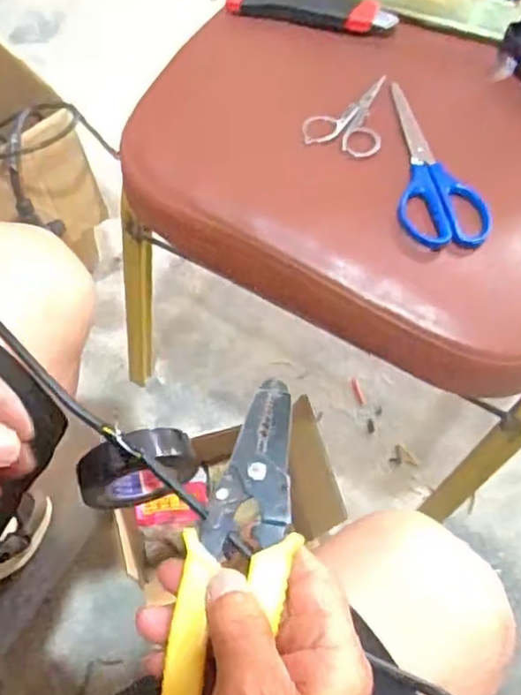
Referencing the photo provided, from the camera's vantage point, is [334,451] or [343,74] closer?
[343,74]

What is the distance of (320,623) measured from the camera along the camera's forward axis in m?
0.287

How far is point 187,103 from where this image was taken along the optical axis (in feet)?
1.778

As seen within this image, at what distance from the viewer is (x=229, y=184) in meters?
0.507

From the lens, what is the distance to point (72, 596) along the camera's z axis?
77.0 cm

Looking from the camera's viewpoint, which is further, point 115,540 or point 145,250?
point 115,540

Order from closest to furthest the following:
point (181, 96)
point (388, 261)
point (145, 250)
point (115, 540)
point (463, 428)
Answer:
point (388, 261) < point (181, 96) < point (145, 250) < point (115, 540) < point (463, 428)

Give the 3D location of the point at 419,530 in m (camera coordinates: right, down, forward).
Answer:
(0.086, 0.102, 0.386)

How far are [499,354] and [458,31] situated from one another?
303 mm

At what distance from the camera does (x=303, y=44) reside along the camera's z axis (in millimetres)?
570

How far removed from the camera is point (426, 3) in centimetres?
60.2

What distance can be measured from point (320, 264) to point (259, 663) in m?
0.285

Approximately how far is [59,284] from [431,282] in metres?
0.249

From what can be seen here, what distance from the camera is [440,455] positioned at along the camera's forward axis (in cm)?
88.7

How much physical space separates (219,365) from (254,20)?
445 mm

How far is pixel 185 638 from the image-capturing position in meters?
0.299

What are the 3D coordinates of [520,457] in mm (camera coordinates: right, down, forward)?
(325, 143, 904)

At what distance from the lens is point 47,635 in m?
0.746

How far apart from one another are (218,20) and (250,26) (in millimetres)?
28

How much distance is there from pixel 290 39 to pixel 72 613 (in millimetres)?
646

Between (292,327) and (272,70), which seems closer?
(272,70)

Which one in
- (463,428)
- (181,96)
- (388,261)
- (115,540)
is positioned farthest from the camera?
(463,428)

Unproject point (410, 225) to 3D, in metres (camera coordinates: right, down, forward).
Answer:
(0.101, -0.084, 0.488)
